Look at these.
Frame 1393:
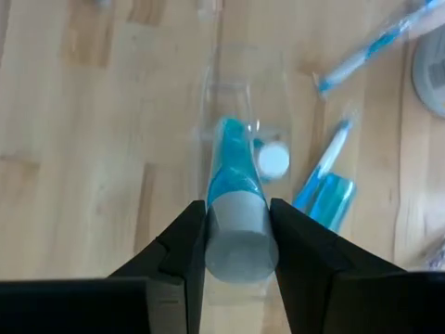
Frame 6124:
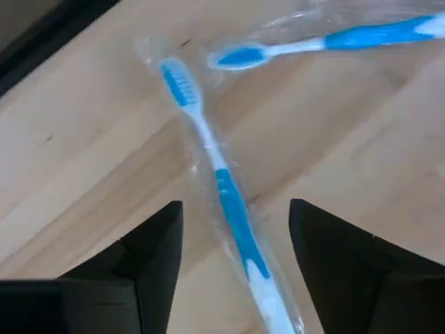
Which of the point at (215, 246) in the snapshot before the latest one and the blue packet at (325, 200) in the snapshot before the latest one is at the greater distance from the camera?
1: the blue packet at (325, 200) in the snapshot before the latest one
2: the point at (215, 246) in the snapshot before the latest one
1
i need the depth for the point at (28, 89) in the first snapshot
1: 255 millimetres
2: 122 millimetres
1
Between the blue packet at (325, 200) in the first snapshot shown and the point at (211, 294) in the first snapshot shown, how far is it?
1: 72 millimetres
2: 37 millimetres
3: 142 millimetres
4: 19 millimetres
3
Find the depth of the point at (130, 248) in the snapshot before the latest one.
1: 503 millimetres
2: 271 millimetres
2
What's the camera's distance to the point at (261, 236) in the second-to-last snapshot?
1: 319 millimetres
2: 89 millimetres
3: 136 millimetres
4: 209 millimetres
2
